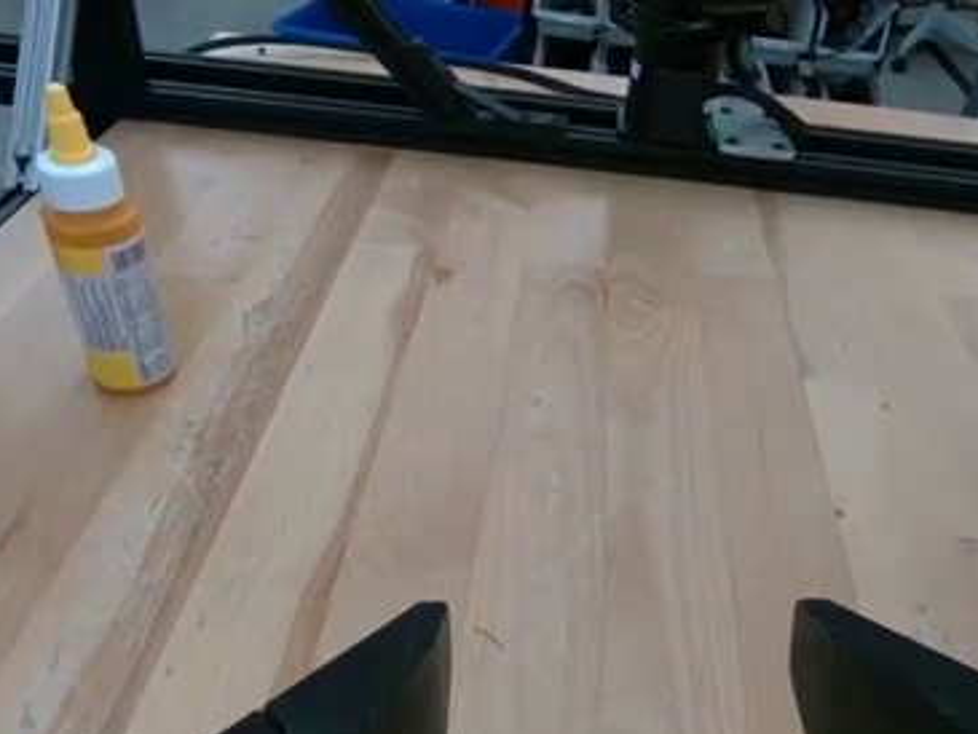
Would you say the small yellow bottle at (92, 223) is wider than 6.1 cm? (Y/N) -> N
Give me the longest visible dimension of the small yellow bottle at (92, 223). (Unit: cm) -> About 11.7 cm
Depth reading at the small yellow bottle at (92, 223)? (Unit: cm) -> About 31.5 cm
